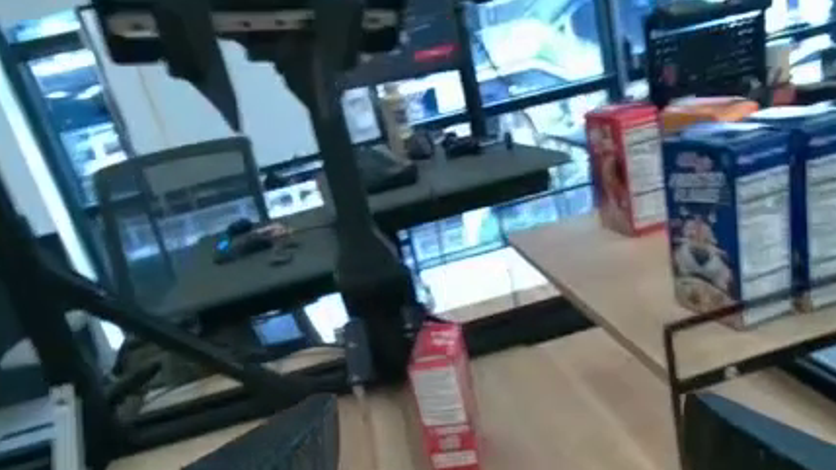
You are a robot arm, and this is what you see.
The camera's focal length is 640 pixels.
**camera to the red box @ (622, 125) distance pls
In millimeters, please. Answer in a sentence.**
Relative to the camera, the red box @ (622, 125) sits at a depth of 595 mm.

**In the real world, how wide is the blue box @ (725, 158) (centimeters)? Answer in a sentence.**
Edge to edge, the blue box @ (725, 158) spans 7.6 cm.

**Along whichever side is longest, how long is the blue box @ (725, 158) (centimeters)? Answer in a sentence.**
The true length of the blue box @ (725, 158), not its pixel size, is 11.2 cm.

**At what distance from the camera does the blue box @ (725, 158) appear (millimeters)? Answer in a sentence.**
The range from the camera to the blue box @ (725, 158) is 376 mm.

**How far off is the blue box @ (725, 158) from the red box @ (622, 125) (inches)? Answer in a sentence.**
The direct distance between the red box @ (622, 125) and the blue box @ (725, 158) works out to 9.2 in.

